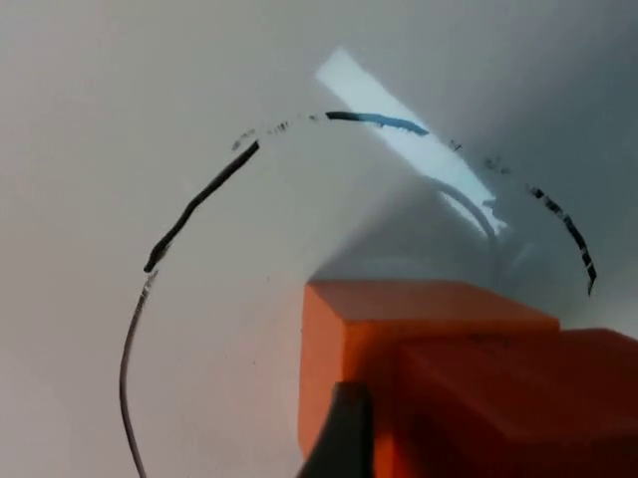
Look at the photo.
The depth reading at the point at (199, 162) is 16.9 centimeters.
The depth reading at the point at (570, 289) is 19.4 centimeters.
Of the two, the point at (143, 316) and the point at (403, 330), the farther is the point at (143, 316).
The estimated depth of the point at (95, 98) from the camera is 16.3 centimeters.
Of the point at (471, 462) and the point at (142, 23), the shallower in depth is the point at (471, 462).
